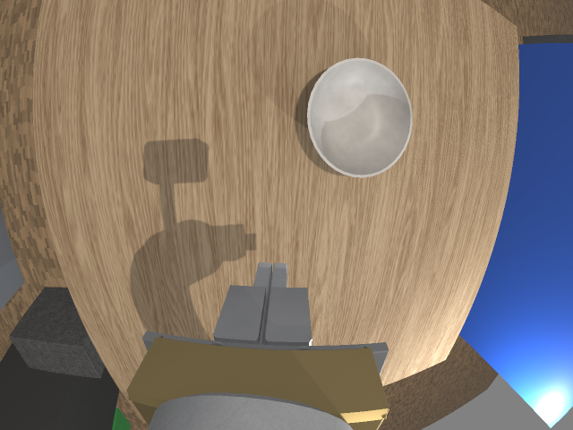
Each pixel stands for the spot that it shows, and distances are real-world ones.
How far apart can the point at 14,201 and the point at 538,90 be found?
6.508 feet

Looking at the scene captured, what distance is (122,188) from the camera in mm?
255

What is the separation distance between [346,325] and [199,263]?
0.833 feet

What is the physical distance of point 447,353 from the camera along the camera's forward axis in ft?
1.830

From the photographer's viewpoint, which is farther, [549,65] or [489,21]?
[549,65]

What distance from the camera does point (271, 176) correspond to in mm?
293

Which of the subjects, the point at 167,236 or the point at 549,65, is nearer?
the point at 167,236

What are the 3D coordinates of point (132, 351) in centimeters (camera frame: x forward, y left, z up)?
(32.7, 23.2, -20.7)

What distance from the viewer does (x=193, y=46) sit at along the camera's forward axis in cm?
22.5

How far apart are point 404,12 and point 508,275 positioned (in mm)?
636

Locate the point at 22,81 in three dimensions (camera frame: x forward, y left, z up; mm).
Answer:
(695, 1196, 603)

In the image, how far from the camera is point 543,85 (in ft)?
1.166

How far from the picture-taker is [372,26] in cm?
25.7

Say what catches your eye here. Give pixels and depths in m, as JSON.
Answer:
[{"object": "bowl", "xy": [359, 117], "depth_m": 0.290}]

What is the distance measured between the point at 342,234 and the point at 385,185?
0.084 m

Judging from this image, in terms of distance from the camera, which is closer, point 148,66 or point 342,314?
point 148,66

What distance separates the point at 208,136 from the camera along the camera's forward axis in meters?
0.262

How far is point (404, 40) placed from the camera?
27.1 cm
